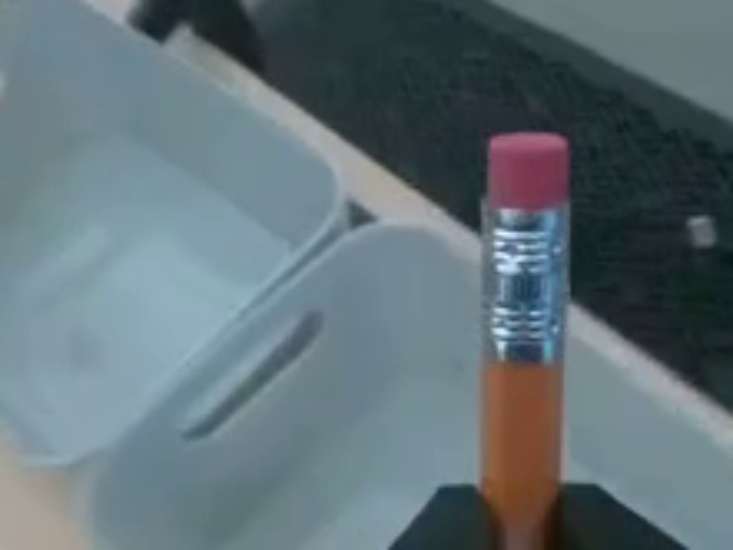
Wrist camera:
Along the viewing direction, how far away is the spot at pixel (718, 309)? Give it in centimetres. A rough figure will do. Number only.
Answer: 68
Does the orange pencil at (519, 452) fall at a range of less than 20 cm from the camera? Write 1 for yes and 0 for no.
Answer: 1
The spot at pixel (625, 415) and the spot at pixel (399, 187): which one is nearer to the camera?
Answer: spot at pixel (625, 415)
